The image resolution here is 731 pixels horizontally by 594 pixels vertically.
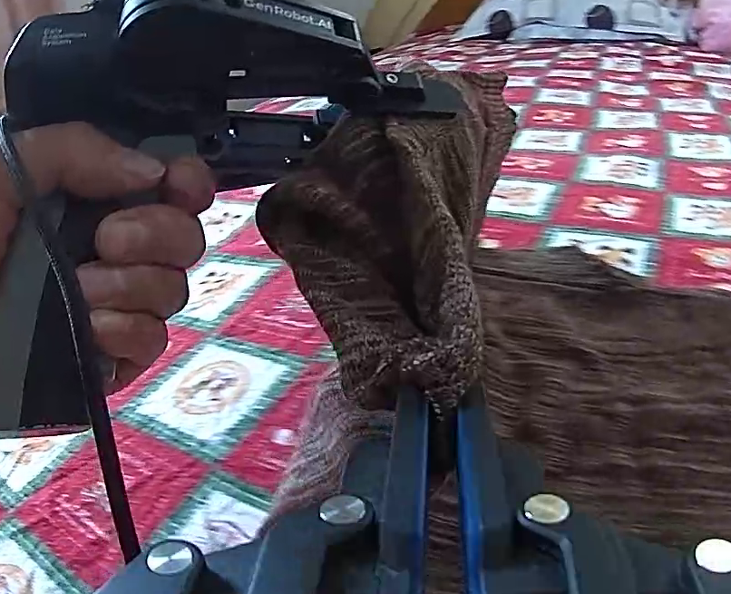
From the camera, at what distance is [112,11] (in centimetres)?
14.4

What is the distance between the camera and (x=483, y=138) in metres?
0.225

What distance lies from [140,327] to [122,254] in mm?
22

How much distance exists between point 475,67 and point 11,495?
3.522 ft

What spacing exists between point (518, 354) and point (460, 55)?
1.081 metres

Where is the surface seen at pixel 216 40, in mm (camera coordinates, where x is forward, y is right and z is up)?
(147, -46, 74)

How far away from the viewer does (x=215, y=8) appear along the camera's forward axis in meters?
0.138

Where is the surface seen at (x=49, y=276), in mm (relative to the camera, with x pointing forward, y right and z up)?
(142, -91, 4)

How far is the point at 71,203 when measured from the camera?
0.150m

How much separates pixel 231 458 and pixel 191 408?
56 millimetres

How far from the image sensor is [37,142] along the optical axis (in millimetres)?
140

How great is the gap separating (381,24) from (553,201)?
1589mm

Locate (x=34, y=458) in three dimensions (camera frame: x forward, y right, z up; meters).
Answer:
(0.299, -0.213, -0.105)

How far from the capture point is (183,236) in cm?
16.3

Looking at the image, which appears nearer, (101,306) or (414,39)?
(101,306)

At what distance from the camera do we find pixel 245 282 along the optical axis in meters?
0.443

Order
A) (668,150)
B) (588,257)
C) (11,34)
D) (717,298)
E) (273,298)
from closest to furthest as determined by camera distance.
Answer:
(717,298), (588,257), (273,298), (668,150), (11,34)

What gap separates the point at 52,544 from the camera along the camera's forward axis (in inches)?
9.42

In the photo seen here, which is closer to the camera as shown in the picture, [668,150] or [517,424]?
[517,424]

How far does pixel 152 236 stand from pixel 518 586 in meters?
0.134

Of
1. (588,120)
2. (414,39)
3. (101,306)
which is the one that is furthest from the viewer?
(414,39)

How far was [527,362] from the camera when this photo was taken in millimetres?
290

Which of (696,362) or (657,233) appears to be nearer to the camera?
(696,362)
